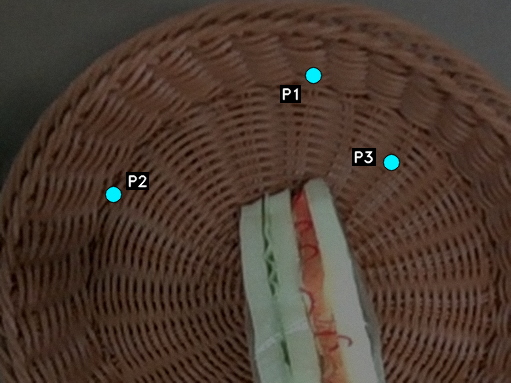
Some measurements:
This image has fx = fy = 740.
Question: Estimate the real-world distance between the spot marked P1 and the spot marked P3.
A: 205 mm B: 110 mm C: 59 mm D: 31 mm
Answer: C

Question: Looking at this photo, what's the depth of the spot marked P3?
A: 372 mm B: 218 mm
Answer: A

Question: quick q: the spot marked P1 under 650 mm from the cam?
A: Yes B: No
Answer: A

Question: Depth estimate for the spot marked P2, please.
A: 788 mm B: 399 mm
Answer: B

